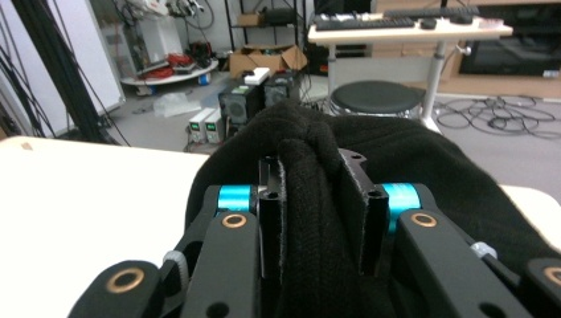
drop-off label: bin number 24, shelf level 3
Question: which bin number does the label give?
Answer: it gives bin number 24.

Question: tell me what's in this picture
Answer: a black robot gripper with shiny blue bands is pinching a piece of dark fabric over a pale table, with a cluttered room full of equipment and cables behind it.

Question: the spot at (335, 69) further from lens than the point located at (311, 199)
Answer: Yes.

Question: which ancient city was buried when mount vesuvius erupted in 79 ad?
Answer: pompeii

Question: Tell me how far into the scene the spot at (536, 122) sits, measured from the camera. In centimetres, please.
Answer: Approx. 179 centimeters.

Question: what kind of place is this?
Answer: it looks like a cluttered lab or workshop.

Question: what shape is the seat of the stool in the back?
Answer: round

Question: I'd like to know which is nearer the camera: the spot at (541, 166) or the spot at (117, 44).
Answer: The spot at (541, 166).

